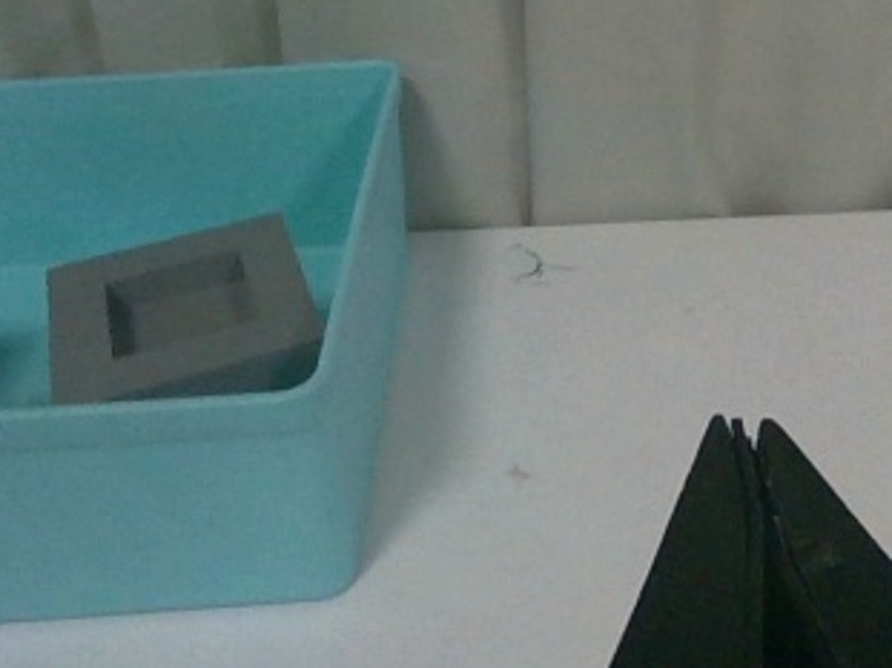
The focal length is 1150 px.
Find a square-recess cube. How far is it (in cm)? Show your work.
Location: (207, 313)
Edges: (50, 319), (310, 299)
Span in the image = √((310 − 50)² + (319 − 299)²) = 261 px
Actual span ≈ 9.4 cm
Depth = focal length × actual span ÷ span in the image = 1150 × 9.4 ÷ 261 = 41.4 cm
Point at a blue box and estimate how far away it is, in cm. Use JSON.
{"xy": [21, 508], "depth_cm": 35.7}
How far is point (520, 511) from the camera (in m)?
0.434
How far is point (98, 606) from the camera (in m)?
0.391
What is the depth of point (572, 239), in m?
0.585
